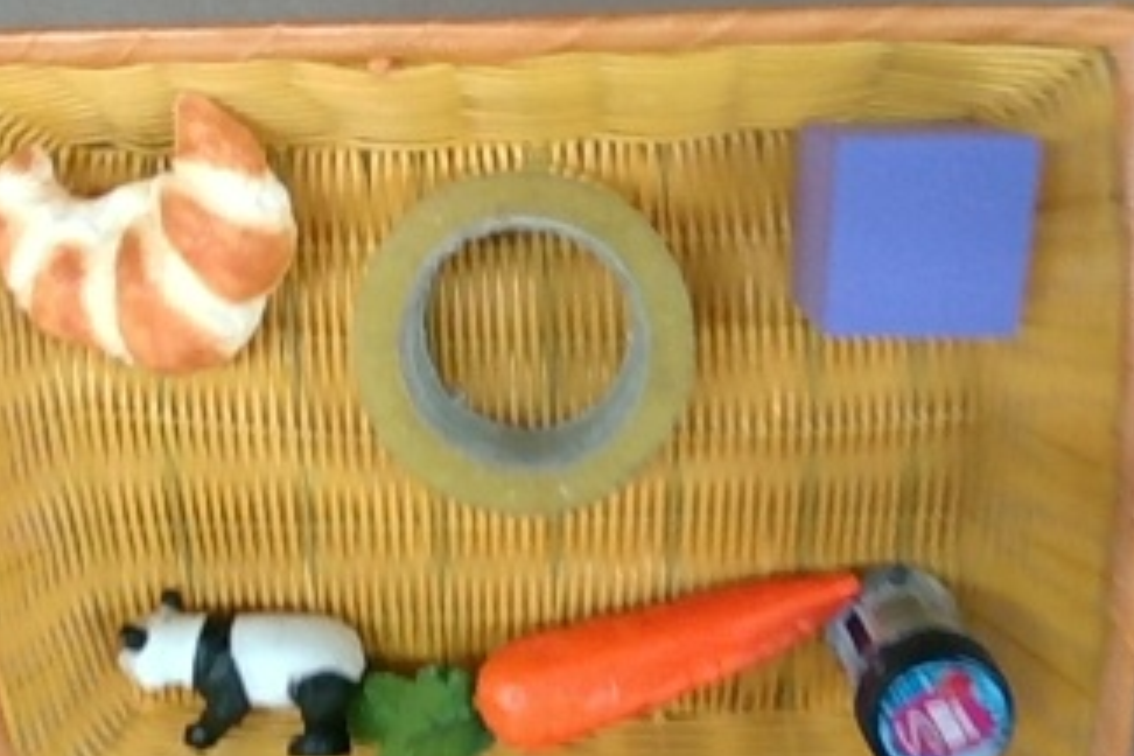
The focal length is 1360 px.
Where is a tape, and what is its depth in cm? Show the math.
Pixel: (516, 470)
Edge pixels: (355, 343), (694, 343)
Span in the image = 694 - 355 = 339 px
Actual span ≈ 10.9 cm
Depth = focal length * actual span / span in the image = 1360 * 10.9 / 339 = 43.7 cm
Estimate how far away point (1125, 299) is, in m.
0.418
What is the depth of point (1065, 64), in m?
0.414
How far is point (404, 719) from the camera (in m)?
0.489
